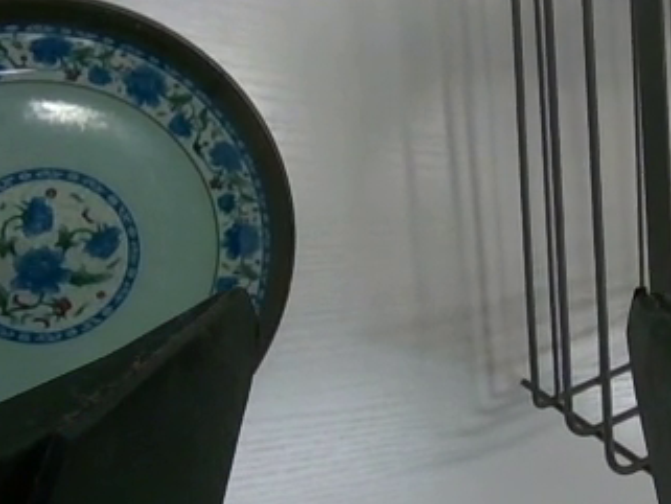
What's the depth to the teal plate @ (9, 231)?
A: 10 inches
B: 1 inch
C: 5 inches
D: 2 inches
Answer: A
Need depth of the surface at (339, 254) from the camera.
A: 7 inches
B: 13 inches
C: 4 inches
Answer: B
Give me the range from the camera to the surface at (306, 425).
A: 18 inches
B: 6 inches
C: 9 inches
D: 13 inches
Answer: D
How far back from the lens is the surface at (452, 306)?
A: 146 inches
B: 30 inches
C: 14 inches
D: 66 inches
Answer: C
